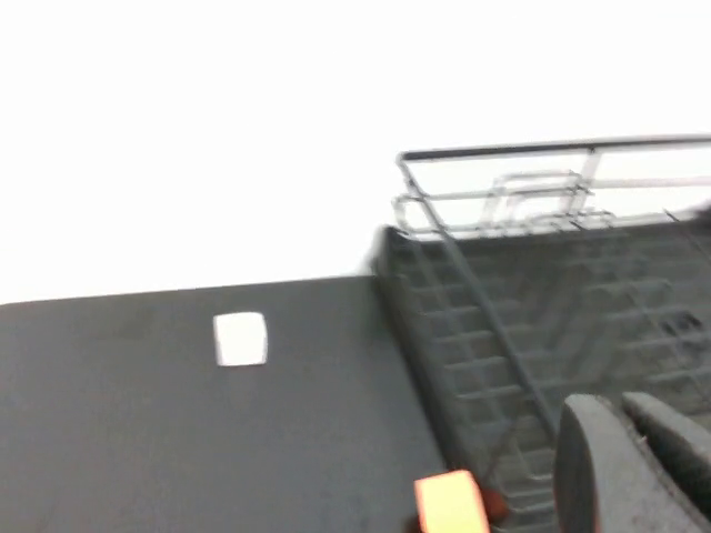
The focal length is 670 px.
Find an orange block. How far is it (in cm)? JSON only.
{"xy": [450, 505], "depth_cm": 48.1}
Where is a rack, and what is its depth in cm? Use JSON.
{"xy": [541, 278], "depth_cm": 73.0}
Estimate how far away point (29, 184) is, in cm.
56.3
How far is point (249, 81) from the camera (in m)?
0.549
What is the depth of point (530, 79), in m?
0.614
